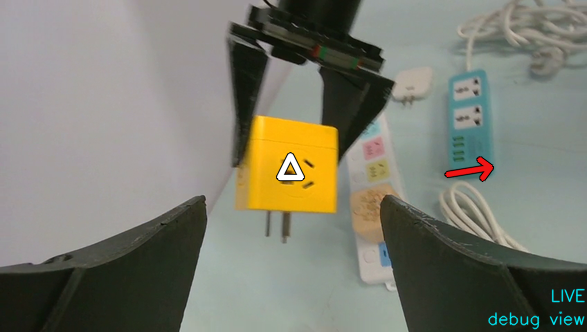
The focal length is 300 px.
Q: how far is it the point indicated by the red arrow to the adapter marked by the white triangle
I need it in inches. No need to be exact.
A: I get 12 in.
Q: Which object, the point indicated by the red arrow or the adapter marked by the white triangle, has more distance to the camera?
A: My answer is the point indicated by the red arrow.
